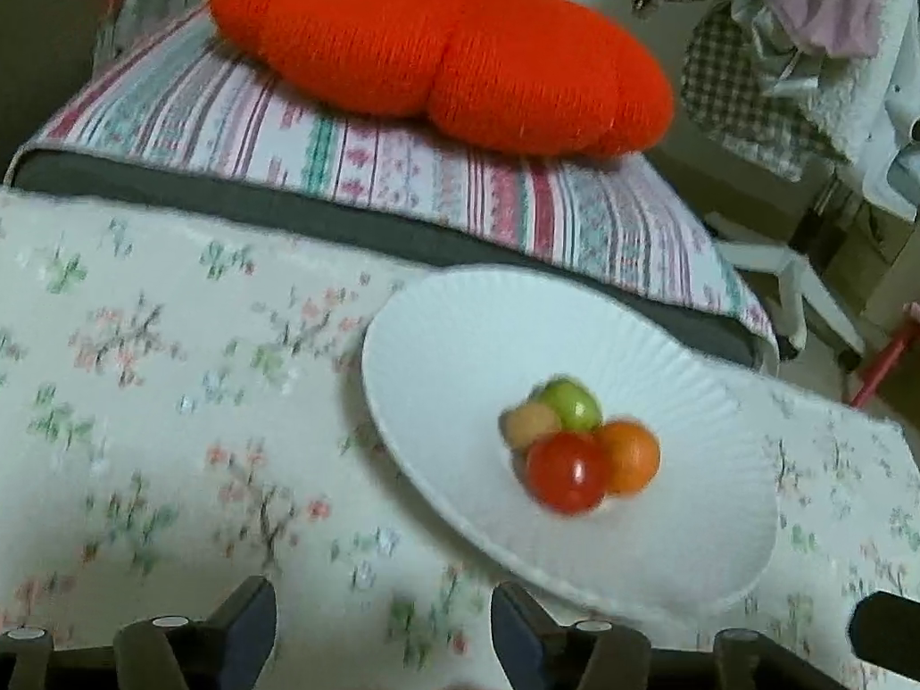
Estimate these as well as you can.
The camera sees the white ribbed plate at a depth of 33.3 centimetres.
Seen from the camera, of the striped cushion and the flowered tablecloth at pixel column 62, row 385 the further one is the striped cushion.
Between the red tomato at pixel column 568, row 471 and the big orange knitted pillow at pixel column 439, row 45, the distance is 26.4 centimetres.
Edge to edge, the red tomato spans 3.8 centimetres.
